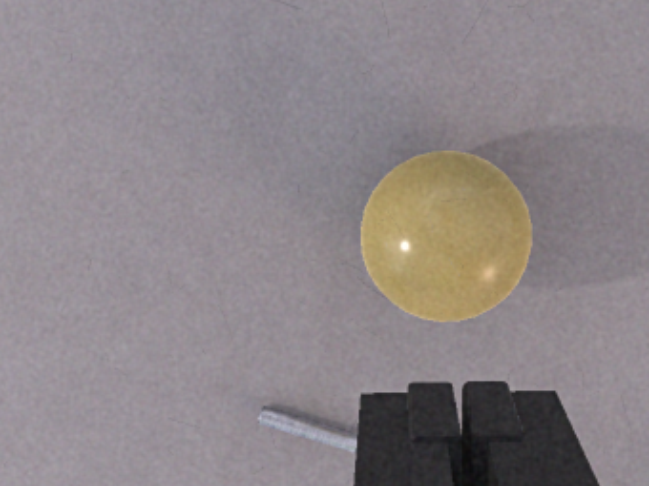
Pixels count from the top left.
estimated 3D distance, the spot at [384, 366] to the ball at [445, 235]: 0.091 m.
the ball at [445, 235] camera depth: 0.231 m.
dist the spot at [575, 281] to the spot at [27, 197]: 0.204 m.
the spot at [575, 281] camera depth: 0.291 m.
